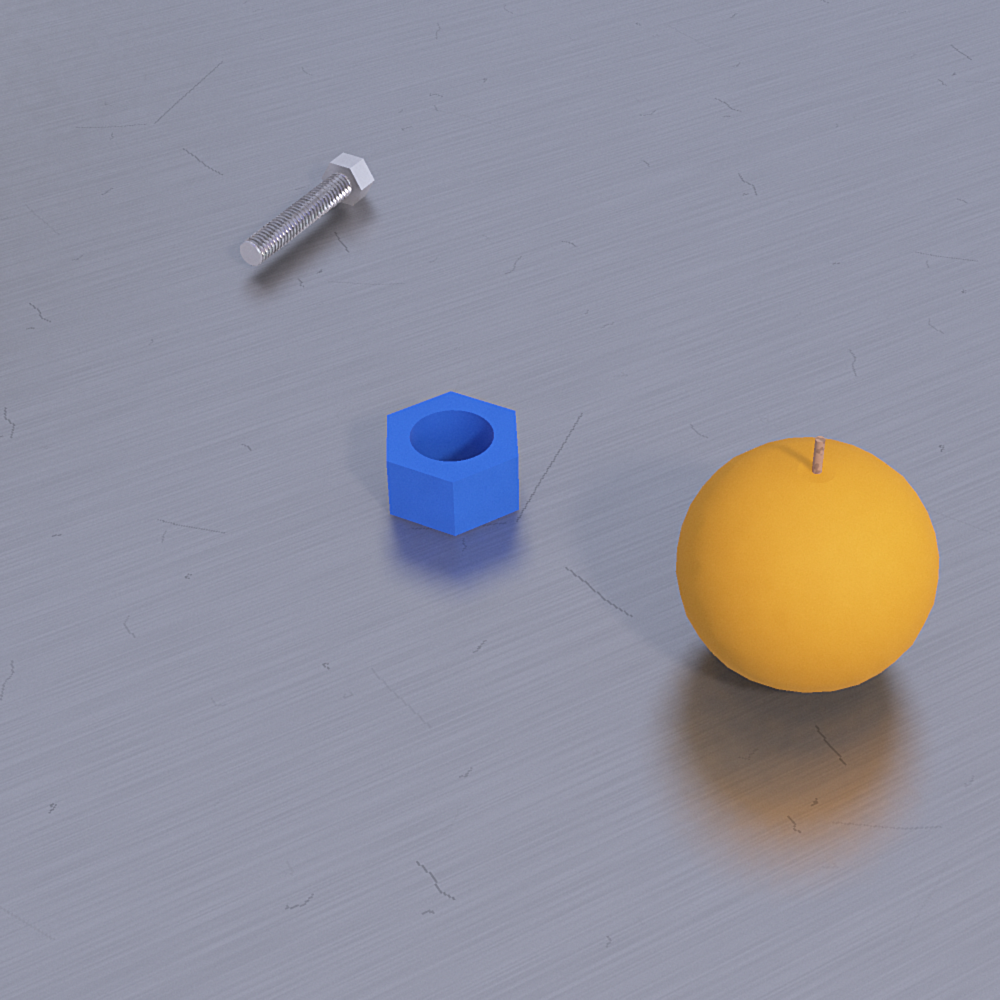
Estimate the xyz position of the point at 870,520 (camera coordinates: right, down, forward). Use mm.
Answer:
(92, 5, 470)

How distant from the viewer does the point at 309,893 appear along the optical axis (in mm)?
457

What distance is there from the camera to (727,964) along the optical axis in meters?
0.44

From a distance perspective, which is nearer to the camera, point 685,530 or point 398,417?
point 685,530

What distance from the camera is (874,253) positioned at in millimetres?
673

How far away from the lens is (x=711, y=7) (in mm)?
830

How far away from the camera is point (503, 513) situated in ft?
1.85

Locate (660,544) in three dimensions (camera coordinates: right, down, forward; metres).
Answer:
(0.047, 0.013, 0.554)

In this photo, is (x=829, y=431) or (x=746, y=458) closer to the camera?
(x=746, y=458)

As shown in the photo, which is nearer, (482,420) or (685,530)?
(685,530)

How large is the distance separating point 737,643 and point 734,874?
5.8cm

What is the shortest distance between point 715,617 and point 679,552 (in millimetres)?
23

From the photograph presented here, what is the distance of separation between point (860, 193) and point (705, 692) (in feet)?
0.89

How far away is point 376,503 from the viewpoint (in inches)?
22.46

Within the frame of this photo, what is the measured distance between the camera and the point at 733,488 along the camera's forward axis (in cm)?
48.3

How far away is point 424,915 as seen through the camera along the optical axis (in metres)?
0.45

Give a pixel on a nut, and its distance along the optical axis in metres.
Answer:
[455,484], 0.546 metres
